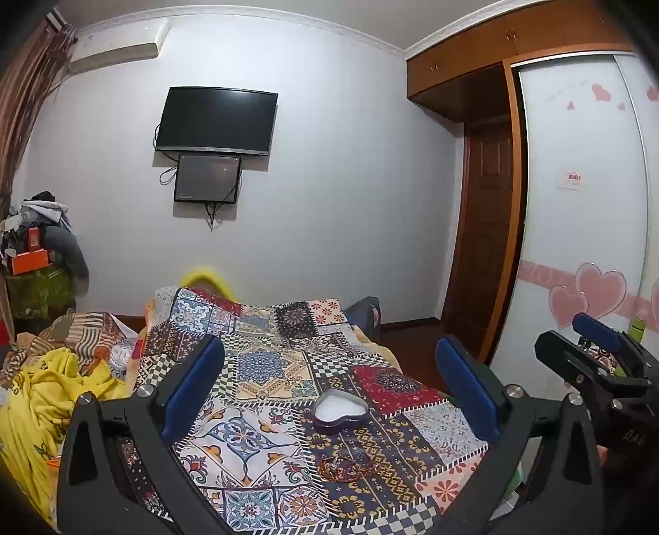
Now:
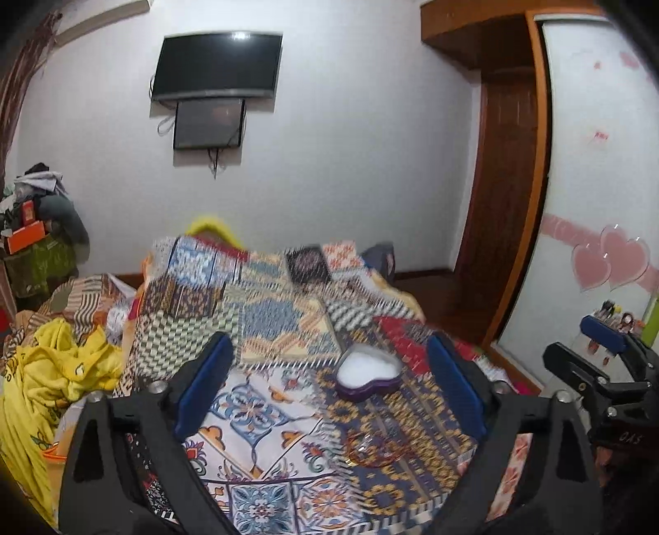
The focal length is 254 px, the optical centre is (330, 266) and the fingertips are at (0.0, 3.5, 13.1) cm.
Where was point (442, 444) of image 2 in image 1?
[401, 468]
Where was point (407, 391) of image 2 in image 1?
[374, 426]
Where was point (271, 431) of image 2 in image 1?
[259, 452]
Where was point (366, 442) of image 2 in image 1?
[336, 464]
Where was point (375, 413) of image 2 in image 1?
[345, 443]
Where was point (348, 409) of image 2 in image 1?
[322, 439]
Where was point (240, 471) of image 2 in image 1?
[234, 480]
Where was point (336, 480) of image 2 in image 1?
[310, 489]
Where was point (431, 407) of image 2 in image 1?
[393, 439]
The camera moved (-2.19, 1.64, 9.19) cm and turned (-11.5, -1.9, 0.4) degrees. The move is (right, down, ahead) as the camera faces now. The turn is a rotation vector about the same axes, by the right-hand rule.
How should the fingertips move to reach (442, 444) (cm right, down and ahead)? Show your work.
Same point in image 1: (401, 468)
Lens distortion: too large to triangulate
Depth ≈ 23.1 cm
Right of the camera ≈ 13.9 cm
Down from the camera ≈ 22.0 cm
Offset = (right, down, depth) - fingertips = (13.9, 22.0, 23.1) - (0.0, 3.5, 13.1) = (13.9, 18.5, 10.0) cm
Would closing now pinch that exact spot? no
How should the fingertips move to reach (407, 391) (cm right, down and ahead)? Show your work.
Same point in image 1: (374, 426)
Lens distortion: too large to triangulate
Depth ≈ 32.5 cm
Right of the camera ≈ 11.3 cm
Down from the camera ≈ 18.3 cm
Offset = (right, down, depth) - fingertips = (11.3, 18.3, 32.5) - (0.0, 3.5, 13.1) = (11.3, 14.8, 19.4) cm
Would closing now pinch that exact spot? no
